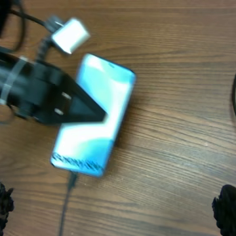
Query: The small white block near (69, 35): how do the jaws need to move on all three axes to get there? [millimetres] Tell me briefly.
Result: Approximately 57 mm to the left, 55 mm up and 199 mm forward.
